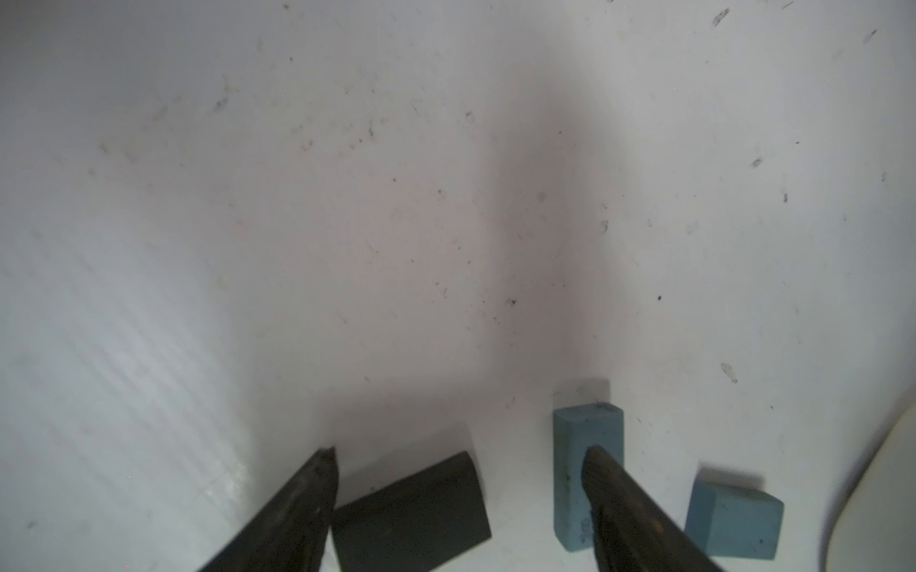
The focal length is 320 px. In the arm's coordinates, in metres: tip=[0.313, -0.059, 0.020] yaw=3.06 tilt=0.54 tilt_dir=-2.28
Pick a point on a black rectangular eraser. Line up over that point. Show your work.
Black rectangular eraser: pixel (411, 514)
Going straight down, the gripper lands at: (443, 440)
Error right in the picture ≈ -0.013 m
Error up in the picture ≈ -0.015 m
Picture right, in the arm's axes = (cos(yaw), sin(yaw)) = (cos(3.06), sin(3.06)) = (-0.997, 0.082)
Picture up, in the arm's axes = (-sin(yaw), cos(yaw)) = (-0.082, -0.997)
Move = error right × picture right + error up × picture up = -0.013 × (-0.997, 0.082) + (-0.015) × (-0.082, -0.997) = (0.014, 0.014) m
Goal = tip + move = (0.313, -0.059) + (0.014, 0.014) = (0.327, -0.045) m
Distance to move = √(0.014² + 0.014²) = 0.01980 m
Already lined up (within 0.02 m)? 0.01980 < 0.02, so yes
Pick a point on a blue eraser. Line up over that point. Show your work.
Blue eraser: pixel (587, 436)
Going straight down, the gripper lands at: (443, 440)
Error right in the picture ≈ 0.048 m
Error up in the picture ≈ -0.002 m
Picture right, in the arm's axes = (cos(yaw), sin(yaw)) = (cos(3.06), sin(3.06)) = (-0.997, 0.082)
Picture up, in the arm's axes = (-sin(yaw), cos(yaw)) = (-0.082, -0.997)
Move = error right × picture right + error up × picture up = 0.048 × (-0.997, 0.082) + (-0.002) × (-0.082, -0.997) = (-0.048, 0.006) m
Goal = tip + move = (0.313, -0.059) + (-0.048, 0.006) = (0.265, -0.053) m
Distance to move = √((-0.048)² + 0.006²) = 0.048 m
Already lined up (within 0.02 m)? 0.048 ≥ 0.02, so no
